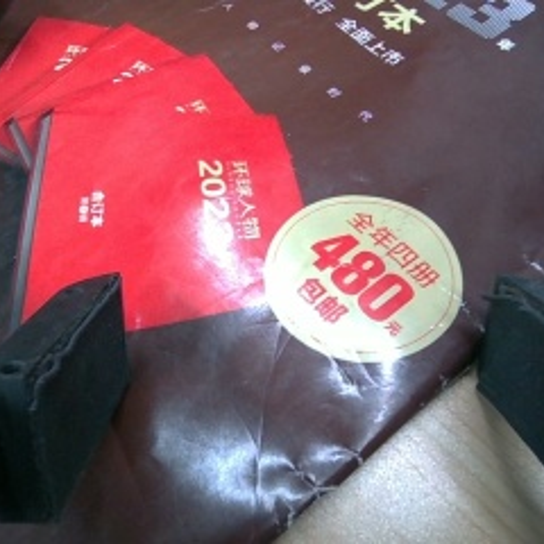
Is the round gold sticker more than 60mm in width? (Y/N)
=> N
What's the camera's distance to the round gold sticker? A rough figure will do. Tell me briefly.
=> Roughly 101mm.
